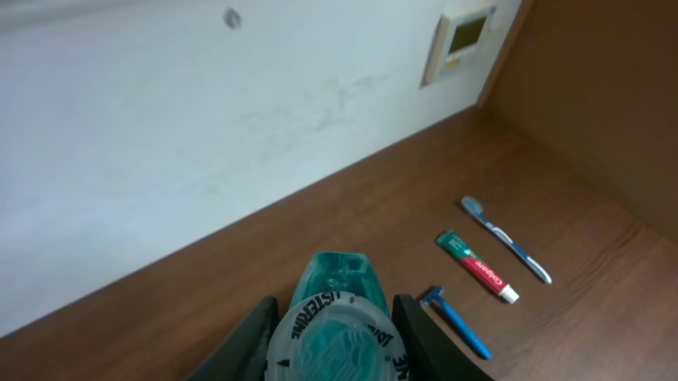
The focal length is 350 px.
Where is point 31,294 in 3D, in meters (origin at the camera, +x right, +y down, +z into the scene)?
(-0.399, 0.134, 0.440)

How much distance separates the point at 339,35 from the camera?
1.478 feet

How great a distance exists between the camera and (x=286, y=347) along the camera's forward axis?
0.07m

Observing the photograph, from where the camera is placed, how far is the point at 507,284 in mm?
519

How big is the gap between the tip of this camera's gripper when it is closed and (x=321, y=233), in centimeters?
49.2

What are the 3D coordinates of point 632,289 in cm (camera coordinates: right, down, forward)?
(47.3, 15.9, 54.9)

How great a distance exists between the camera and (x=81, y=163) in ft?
1.19

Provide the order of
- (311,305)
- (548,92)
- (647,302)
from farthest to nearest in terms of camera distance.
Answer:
(548,92), (647,302), (311,305)

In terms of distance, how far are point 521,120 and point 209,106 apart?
66.7 cm

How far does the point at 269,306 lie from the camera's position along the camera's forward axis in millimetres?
85

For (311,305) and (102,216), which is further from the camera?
(102,216)

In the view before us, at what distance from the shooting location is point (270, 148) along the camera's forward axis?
521 millimetres

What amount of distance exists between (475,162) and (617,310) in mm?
341

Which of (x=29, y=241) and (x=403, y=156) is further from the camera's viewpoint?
(x=403, y=156)

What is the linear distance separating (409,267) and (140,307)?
407 mm

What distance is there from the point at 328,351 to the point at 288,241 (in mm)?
508

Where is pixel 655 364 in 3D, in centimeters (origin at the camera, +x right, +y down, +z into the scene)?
(44.2, 24.3, 47.9)

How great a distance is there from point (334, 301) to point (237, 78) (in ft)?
1.25

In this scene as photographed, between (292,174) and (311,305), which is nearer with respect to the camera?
(311,305)

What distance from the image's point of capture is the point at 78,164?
0.36 m

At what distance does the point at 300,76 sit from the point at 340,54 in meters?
0.07

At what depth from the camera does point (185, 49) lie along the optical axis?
0.35 m

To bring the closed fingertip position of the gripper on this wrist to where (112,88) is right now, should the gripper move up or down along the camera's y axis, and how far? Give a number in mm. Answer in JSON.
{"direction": "up", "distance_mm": 134}

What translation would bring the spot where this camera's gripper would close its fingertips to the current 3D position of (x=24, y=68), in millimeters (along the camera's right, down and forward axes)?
(-258, -135, 185)

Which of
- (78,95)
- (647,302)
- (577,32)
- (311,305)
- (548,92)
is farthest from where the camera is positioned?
(548,92)

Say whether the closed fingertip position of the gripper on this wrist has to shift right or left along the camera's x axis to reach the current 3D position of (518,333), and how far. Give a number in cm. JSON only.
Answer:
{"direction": "right", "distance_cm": 26.0}

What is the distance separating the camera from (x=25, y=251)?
15.53 inches
